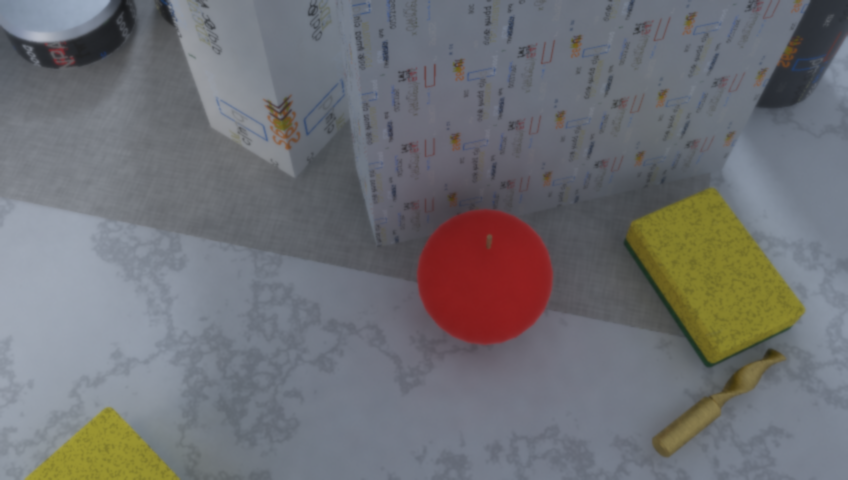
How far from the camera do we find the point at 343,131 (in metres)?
0.561

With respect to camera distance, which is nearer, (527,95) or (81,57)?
(527,95)

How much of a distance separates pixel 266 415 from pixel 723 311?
9.84 inches

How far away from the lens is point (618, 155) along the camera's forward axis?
1.635 ft

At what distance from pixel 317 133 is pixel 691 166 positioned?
0.226 metres

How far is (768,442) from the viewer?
0.464 m

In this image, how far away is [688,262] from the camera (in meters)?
0.487

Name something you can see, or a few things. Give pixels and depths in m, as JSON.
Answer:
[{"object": "sponge", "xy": [712, 276], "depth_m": 0.483}]

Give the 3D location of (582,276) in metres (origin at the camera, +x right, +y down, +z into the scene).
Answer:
(0.091, 0.021, 0.511)

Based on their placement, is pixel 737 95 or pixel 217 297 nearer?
pixel 737 95

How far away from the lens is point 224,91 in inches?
20.02

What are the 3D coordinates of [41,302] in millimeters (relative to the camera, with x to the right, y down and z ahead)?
(-218, 36, 505)

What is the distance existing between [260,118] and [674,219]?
242 mm

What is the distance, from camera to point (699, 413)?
18.08 inches

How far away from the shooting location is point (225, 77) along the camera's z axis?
1.618 ft

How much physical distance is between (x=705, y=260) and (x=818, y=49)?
5.75 inches

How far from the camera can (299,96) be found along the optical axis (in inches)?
19.50

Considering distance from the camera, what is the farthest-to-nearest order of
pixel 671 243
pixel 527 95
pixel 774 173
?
pixel 774 173, pixel 671 243, pixel 527 95
